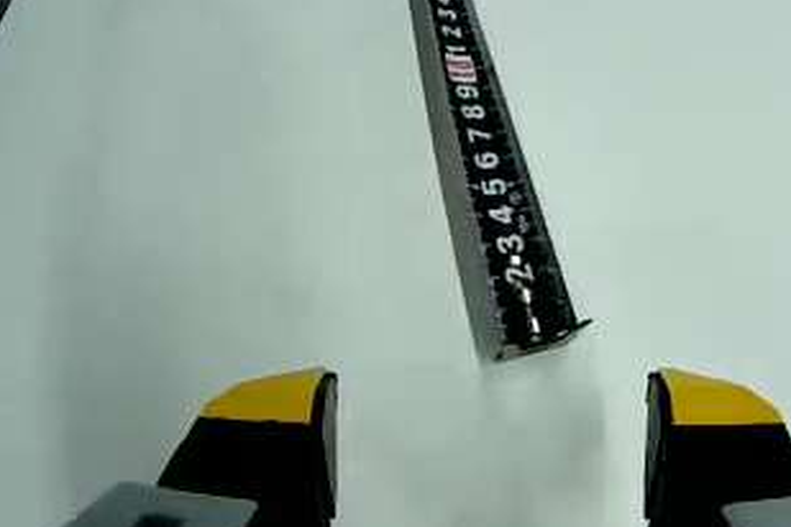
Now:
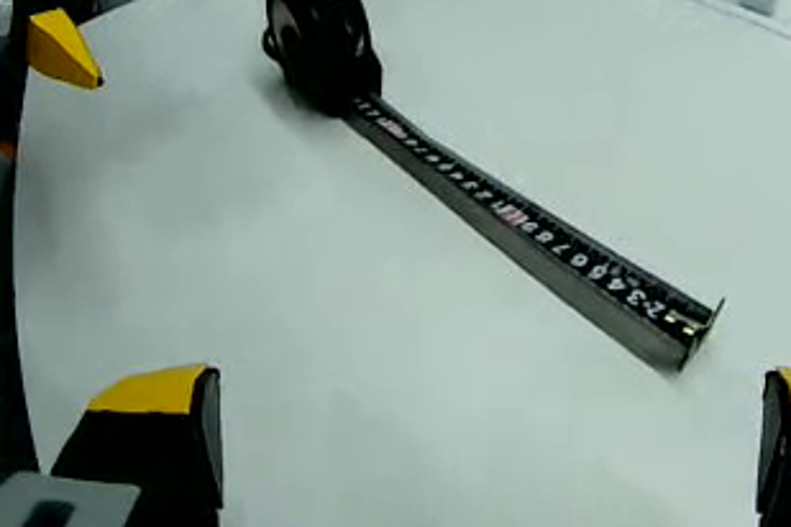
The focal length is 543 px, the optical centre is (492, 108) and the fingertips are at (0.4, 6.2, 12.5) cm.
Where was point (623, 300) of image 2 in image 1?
[491, 241]
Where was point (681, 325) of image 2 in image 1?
[532, 313]
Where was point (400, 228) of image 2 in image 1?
[361, 38]
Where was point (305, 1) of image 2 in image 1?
out of view
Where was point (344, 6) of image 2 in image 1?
out of view
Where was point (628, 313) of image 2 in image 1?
[483, 263]
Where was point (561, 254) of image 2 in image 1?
[472, 143]
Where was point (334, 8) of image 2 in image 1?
out of view
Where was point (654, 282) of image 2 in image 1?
[542, 240]
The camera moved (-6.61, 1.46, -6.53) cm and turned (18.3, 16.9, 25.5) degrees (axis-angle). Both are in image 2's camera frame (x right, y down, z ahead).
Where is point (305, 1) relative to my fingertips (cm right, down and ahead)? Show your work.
Same point in image 1: out of view, so can't triangulate
Depth ≈ 30.2 cm
Right of the camera ≈ -11.0 cm
Down from the camera ≈ -6.3 cm
Offset = (right, down, depth) - fingertips = (-11.0, -6.3, 30.2) - (0.4, 6.2, 12.5) = (-11.4, -12.5, 17.7) cm
Is that point where the fingertips would close? no
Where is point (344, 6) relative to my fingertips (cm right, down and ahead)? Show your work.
Same point in image 1: out of view, so can't triangulate
Depth ≈ 31.2 cm
Right of the camera ≈ -8.9 cm
Down from the camera ≈ -6.1 cm
Offset = (right, down, depth) - fingertips = (-8.9, -6.1, 31.2) - (0.4, 6.2, 12.5) = (-9.3, -12.3, 18.7) cm
Is that point where the fingertips would close? no
